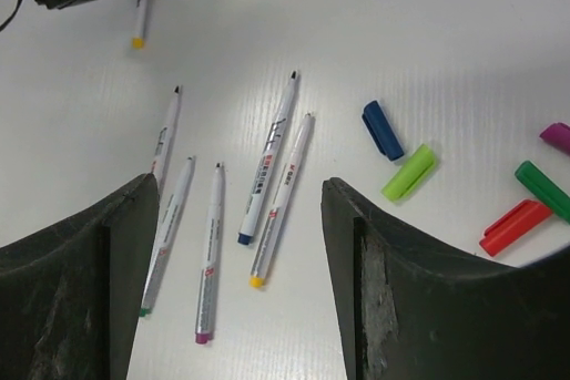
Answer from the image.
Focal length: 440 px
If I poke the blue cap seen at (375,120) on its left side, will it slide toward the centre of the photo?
no

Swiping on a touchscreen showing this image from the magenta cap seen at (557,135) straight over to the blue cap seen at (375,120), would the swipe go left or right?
left

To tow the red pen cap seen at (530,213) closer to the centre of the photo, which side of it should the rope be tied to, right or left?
left

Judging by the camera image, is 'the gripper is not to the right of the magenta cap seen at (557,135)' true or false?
true

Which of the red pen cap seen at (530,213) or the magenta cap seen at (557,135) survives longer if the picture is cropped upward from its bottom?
the magenta cap

